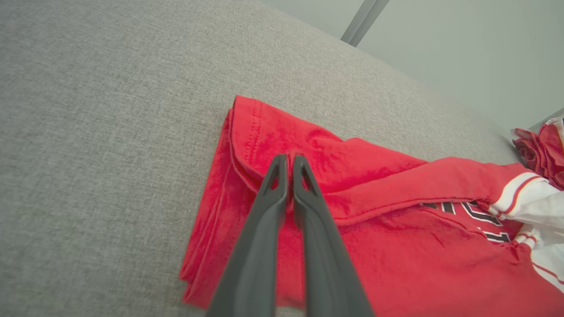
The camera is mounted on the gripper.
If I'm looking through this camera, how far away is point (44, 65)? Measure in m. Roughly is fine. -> 0.12 metres
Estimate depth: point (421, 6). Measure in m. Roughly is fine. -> 0.58 metres
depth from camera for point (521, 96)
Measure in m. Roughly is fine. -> 0.78 metres
